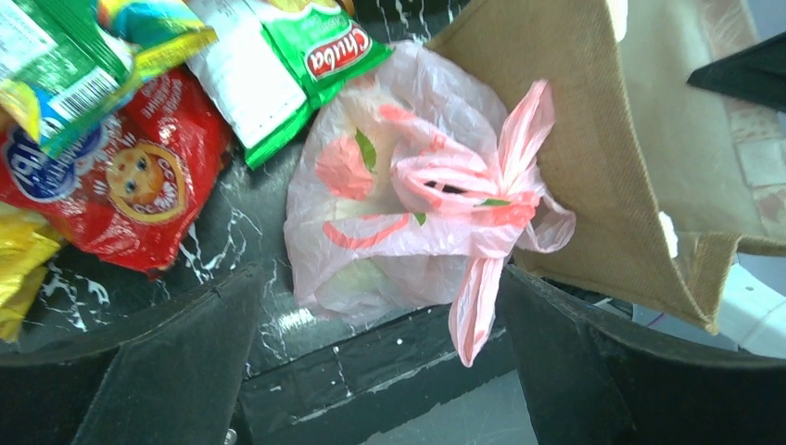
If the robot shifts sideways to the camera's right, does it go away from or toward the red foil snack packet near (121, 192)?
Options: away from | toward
away from
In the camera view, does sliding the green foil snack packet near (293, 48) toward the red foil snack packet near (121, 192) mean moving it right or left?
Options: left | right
left
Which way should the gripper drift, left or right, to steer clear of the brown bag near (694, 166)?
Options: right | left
left
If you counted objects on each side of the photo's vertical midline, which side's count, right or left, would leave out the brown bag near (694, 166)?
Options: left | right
left
